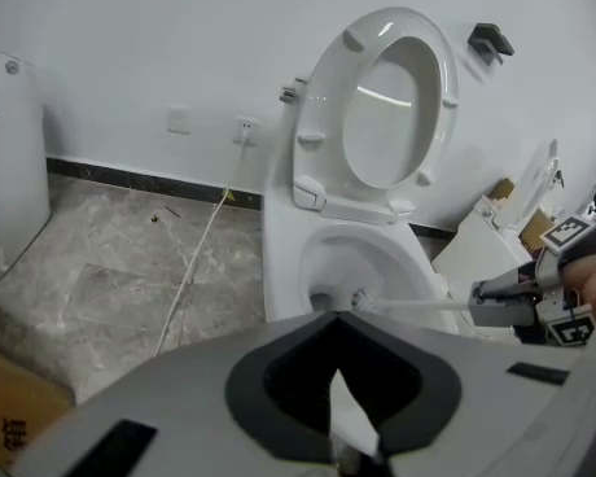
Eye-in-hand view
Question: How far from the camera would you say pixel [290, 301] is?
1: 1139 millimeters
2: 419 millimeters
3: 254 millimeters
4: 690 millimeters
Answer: 3: 254 millimeters

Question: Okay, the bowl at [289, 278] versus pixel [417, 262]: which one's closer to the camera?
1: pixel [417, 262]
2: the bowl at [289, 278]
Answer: 2: the bowl at [289, 278]

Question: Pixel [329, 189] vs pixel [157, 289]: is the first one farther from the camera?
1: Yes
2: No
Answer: 2: No

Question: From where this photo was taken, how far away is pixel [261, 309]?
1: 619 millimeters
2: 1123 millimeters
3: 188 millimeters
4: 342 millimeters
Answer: 1: 619 millimeters

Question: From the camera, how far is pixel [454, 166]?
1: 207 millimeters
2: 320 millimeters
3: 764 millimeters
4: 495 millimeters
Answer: 3: 764 millimeters

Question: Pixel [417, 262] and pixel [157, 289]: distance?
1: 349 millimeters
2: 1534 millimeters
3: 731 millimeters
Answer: 3: 731 millimeters

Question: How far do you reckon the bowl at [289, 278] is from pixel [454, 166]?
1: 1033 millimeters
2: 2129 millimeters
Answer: 1: 1033 millimeters

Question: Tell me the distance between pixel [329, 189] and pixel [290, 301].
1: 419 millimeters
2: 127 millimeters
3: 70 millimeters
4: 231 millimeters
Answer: 4: 231 millimeters

